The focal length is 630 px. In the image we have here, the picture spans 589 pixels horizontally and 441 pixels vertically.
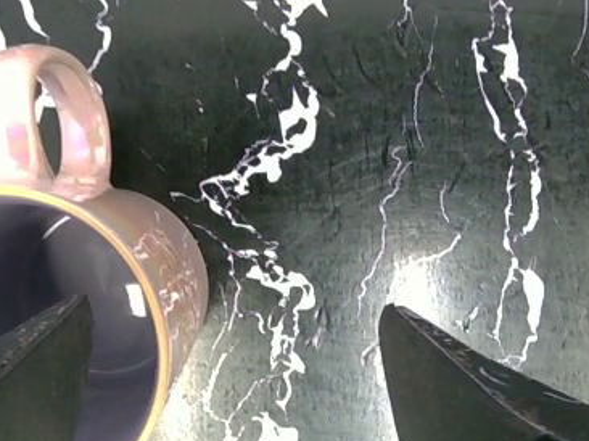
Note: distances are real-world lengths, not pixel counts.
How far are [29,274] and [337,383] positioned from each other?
0.460ft

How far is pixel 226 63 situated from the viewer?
0.871ft

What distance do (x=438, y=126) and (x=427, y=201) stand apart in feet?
0.105

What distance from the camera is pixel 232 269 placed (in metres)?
0.270

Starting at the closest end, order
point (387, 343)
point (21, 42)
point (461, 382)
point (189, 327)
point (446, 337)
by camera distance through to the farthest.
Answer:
1. point (461, 382)
2. point (446, 337)
3. point (387, 343)
4. point (189, 327)
5. point (21, 42)

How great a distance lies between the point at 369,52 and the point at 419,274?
0.096 meters

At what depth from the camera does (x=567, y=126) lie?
0.896 feet

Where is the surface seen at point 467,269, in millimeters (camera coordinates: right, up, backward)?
(74, -21, -275)

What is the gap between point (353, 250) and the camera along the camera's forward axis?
272 mm

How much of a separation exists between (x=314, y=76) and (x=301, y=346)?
4.56 inches

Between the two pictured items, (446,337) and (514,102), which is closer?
(446,337)

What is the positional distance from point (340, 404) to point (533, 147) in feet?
0.452

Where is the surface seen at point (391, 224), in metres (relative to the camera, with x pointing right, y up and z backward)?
(0.041, -0.002, -0.272)

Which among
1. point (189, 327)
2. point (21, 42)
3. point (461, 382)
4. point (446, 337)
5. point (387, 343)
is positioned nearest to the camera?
point (461, 382)

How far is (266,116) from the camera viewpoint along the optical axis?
10.52 inches

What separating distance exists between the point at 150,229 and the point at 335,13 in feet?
0.418

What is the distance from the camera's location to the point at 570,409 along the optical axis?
3.43 inches

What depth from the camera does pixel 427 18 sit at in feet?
0.879

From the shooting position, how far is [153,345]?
26.9 cm

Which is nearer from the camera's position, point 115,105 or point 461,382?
point 461,382

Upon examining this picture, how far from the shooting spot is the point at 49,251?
0.265 meters

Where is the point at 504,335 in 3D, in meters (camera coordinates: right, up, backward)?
(0.090, -0.050, -0.277)

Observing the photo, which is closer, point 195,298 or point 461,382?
point 461,382
